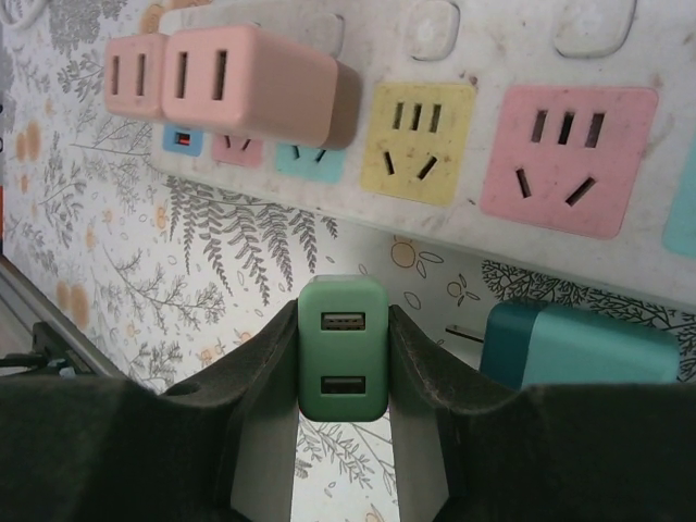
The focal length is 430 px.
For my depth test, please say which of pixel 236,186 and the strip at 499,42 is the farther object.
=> I'd go with pixel 236,186.
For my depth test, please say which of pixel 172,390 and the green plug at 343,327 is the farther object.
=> I'd go with the green plug at 343,327.
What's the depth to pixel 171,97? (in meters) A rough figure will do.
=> Maybe 0.12 meters.
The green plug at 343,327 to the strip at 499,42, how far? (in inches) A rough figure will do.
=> Just about 3 inches.
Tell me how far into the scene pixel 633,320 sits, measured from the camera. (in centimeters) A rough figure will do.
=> Its depth is about 12 centimeters.
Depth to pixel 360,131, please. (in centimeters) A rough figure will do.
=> Roughly 14 centimeters.
